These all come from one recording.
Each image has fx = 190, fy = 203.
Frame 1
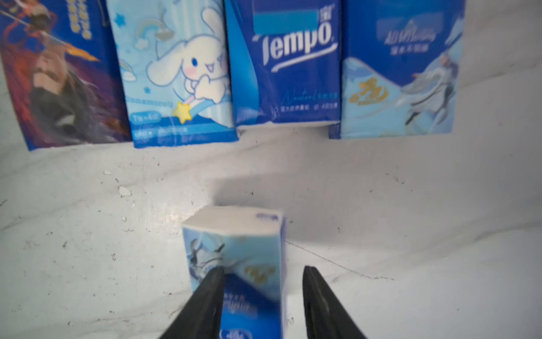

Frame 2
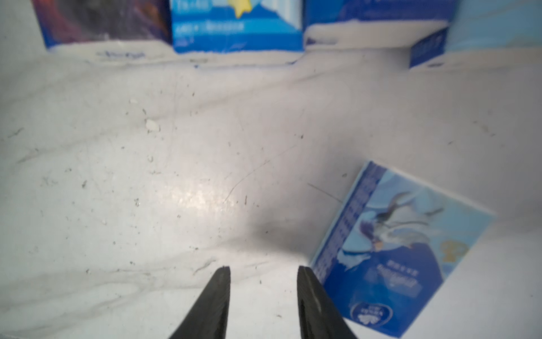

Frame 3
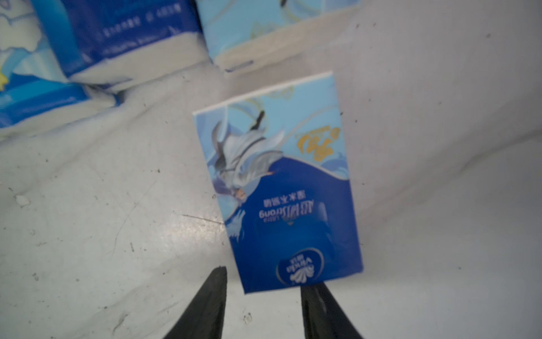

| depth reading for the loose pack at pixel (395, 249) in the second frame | 8.5 centimetres |
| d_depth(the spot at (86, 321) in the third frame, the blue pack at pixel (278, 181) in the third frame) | 5.7 centimetres |
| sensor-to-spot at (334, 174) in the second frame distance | 10.9 centimetres |
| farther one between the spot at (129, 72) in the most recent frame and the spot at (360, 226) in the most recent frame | The spot at (360, 226) in the most recent frame |
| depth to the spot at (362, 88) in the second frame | 9.8 centimetres |
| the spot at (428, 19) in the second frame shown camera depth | 6.6 centimetres |
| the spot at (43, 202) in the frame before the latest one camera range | 12.7 centimetres |
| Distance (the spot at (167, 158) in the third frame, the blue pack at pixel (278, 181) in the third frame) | 6.5 centimetres |
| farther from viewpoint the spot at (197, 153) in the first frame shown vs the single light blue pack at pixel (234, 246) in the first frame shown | The spot at (197, 153) in the first frame shown |
